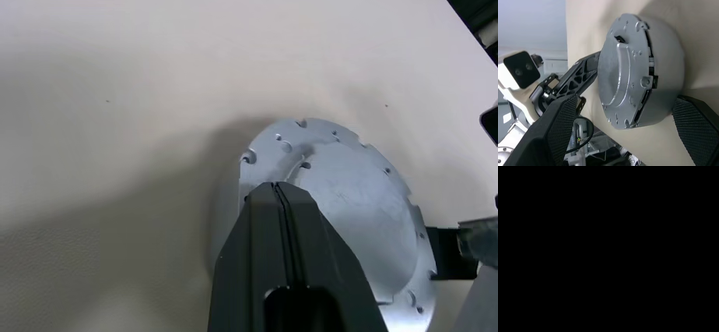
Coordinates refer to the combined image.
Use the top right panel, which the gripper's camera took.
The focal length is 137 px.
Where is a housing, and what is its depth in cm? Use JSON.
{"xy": [664, 69], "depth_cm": 7.5}
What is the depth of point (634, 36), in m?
0.081
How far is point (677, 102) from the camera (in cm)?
8.2
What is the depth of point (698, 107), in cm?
7.1
